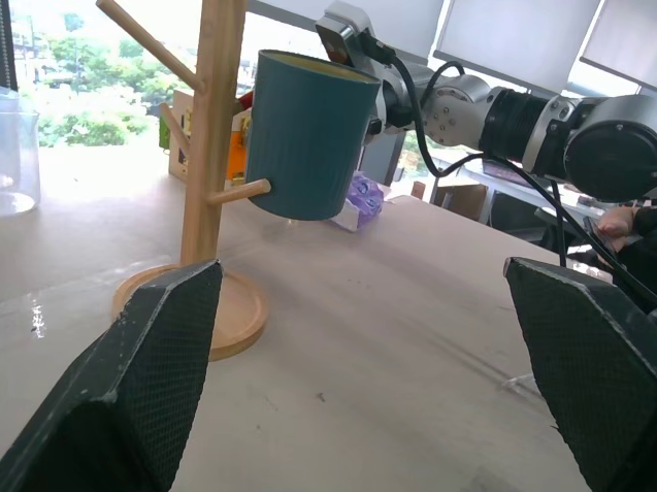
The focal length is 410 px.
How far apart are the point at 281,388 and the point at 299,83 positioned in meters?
0.20

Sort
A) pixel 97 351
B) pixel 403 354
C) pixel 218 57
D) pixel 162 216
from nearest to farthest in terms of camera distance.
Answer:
pixel 97 351 < pixel 218 57 < pixel 403 354 < pixel 162 216

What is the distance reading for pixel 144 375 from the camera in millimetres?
63

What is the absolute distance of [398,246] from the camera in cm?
55.9

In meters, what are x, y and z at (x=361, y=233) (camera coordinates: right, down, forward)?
(0.046, -0.017, 0.569)

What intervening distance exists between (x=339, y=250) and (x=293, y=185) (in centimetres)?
25.7

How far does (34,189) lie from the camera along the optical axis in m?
0.43

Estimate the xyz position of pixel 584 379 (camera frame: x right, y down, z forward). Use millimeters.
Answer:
(45, 24, 71)

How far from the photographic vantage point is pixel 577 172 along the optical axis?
0.32 metres

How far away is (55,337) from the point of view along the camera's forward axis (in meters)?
0.27

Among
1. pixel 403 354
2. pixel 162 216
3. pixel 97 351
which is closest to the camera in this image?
pixel 97 351

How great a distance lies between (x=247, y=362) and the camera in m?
0.29

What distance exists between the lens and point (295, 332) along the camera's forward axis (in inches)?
13.39

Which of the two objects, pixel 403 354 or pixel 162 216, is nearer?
pixel 403 354

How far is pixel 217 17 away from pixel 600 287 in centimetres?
23.0

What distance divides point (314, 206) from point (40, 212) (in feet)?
1.11

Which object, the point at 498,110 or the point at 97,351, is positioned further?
the point at 498,110

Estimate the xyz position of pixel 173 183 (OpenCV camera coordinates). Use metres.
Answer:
(-0.221, -0.090, 0.582)

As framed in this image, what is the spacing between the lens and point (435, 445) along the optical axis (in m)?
0.27

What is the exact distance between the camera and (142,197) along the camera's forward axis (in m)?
0.52

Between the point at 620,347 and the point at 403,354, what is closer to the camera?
the point at 620,347

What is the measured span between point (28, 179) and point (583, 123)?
0.52 metres

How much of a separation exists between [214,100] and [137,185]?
363mm
